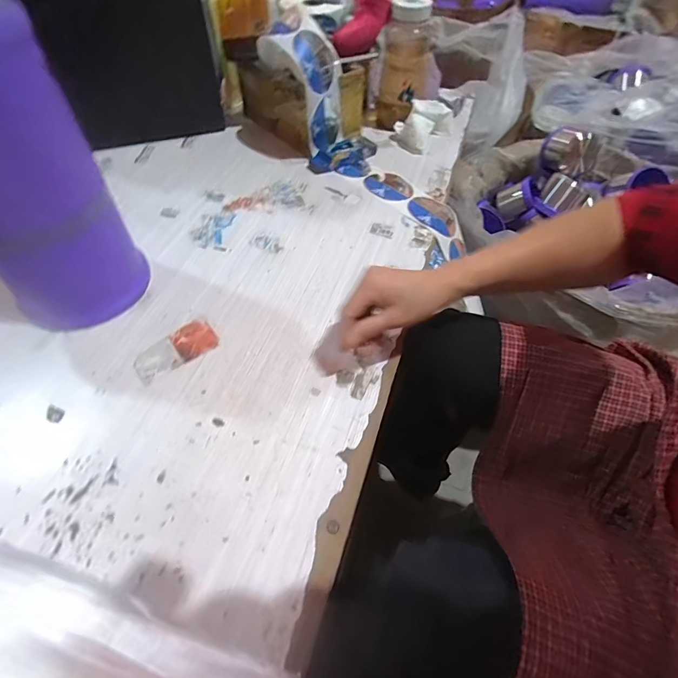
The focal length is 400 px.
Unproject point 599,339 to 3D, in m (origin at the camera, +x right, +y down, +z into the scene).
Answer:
(0.470, 0.001, 0.731)

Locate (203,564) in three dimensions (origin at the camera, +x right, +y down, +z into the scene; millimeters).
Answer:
(-119, 197, 353)

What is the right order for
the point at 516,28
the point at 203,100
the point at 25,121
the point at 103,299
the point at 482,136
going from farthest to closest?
the point at 516,28 → the point at 482,136 → the point at 203,100 → the point at 103,299 → the point at 25,121

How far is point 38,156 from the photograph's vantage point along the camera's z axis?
15.38 inches

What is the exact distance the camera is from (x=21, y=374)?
0.456 meters

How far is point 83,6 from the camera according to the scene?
59.9 centimetres

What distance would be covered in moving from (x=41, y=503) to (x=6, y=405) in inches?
5.03

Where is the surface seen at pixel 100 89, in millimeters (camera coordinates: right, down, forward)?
(-404, -423, 685)

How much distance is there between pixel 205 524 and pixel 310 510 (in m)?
0.097

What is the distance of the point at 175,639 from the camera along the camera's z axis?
31.3cm

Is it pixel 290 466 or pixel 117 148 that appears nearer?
pixel 290 466

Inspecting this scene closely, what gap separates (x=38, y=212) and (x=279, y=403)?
0.318 meters

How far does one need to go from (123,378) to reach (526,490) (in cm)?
49.6

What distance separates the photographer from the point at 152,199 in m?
0.666

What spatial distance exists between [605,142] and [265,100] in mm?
855

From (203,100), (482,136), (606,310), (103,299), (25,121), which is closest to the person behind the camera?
(25,121)

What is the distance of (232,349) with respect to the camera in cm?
49.5

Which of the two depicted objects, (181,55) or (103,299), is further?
(181,55)

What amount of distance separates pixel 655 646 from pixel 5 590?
51.6cm

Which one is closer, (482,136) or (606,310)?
(606,310)

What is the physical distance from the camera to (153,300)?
0.543 m

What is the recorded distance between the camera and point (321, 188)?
0.696 meters

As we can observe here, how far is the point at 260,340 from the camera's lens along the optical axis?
0.507 metres
